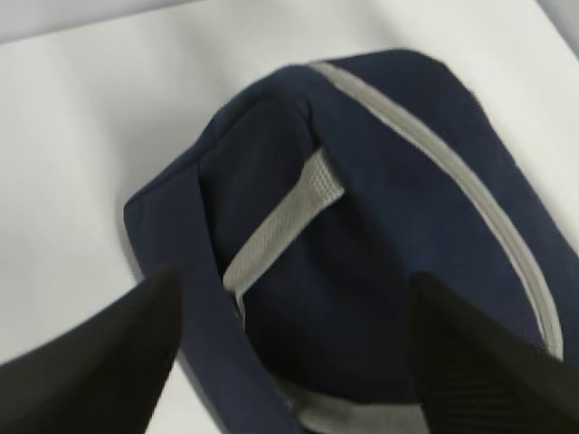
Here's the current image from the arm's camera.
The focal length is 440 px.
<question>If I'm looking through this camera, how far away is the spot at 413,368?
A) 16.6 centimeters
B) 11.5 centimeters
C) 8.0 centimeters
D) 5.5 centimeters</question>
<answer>B) 11.5 centimeters</answer>
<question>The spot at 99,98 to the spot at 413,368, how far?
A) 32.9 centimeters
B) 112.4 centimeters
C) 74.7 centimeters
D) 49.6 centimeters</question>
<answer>A) 32.9 centimeters</answer>
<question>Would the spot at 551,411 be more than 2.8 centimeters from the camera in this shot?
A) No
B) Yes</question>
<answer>B) Yes</answer>
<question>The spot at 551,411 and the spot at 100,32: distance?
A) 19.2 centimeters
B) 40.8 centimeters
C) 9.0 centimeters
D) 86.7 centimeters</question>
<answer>B) 40.8 centimeters</answer>
